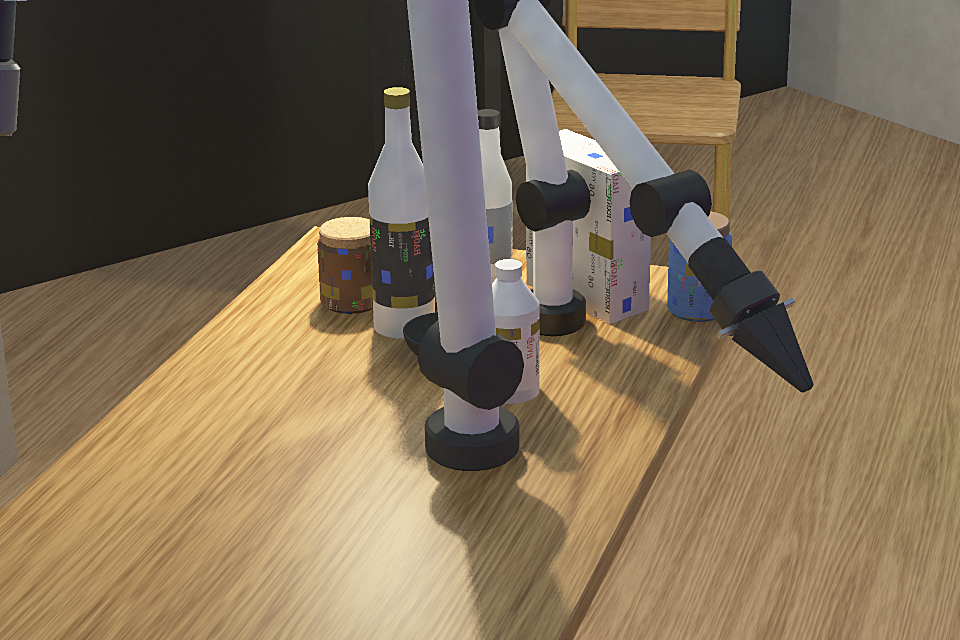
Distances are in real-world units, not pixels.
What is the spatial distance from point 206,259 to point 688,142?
130.3cm

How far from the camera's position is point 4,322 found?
14.771 ft

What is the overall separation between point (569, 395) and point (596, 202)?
0.264 metres

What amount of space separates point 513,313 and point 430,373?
0.481ft

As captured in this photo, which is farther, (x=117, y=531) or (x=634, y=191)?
(x=634, y=191)

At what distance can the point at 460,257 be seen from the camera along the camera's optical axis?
1943 millimetres

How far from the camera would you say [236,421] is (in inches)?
84.45

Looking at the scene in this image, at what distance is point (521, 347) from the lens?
214.8cm

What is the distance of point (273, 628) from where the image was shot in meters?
1.770

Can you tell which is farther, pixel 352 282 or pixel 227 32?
pixel 227 32

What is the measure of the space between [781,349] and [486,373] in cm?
31.2

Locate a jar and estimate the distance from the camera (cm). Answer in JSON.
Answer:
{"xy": [345, 265], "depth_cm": 237.2}

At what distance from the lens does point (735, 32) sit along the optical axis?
4548 millimetres

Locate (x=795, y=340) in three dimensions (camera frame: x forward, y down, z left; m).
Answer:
(2.031, 0.022, -0.333)

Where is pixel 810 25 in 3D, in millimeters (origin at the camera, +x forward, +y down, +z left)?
(5894, -902, -1012)

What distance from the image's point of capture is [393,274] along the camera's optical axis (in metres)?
2.303

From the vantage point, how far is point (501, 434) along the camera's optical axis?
2.033m

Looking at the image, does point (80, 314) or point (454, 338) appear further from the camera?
point (80, 314)
